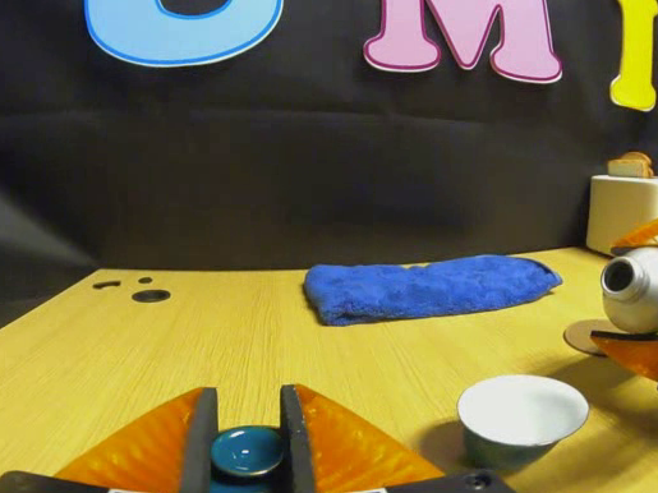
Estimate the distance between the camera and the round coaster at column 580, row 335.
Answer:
38.5cm
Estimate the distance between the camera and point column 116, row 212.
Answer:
57.3cm
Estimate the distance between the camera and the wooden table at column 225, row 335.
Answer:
42.3cm
